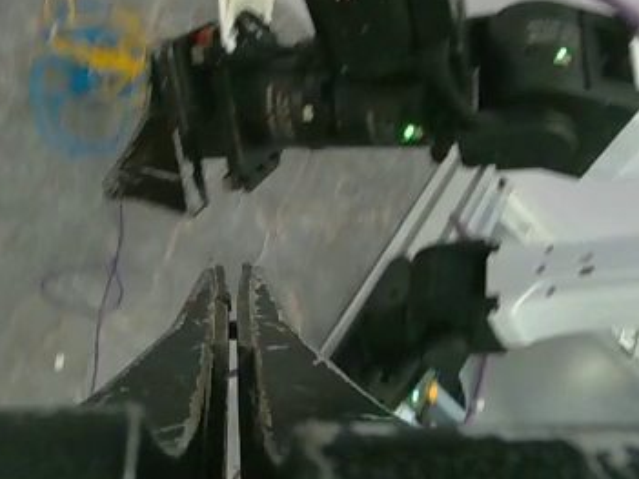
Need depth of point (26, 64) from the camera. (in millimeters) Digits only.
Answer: 559
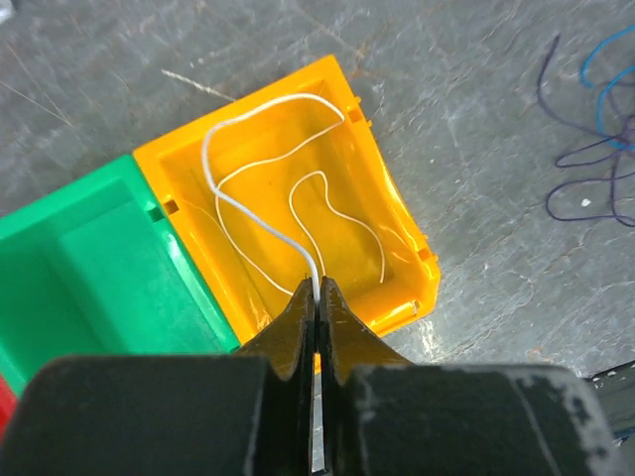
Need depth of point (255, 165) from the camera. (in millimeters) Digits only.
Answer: 281
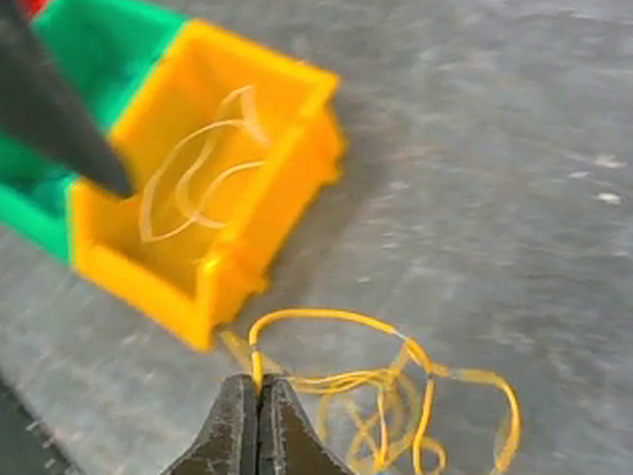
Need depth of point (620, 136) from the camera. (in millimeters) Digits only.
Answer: 497
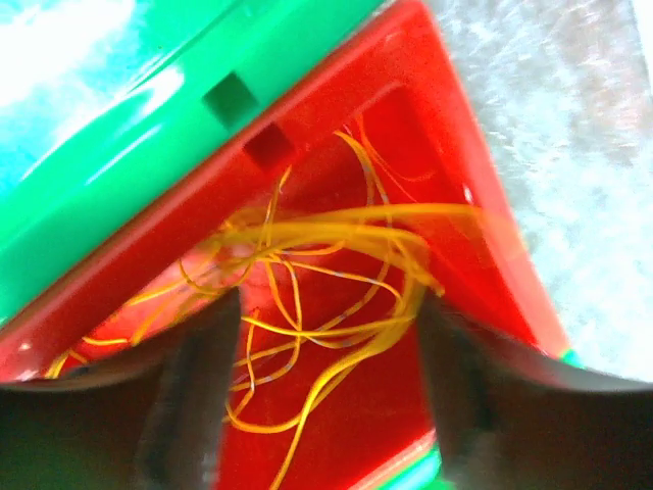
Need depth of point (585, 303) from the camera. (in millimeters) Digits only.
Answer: 261
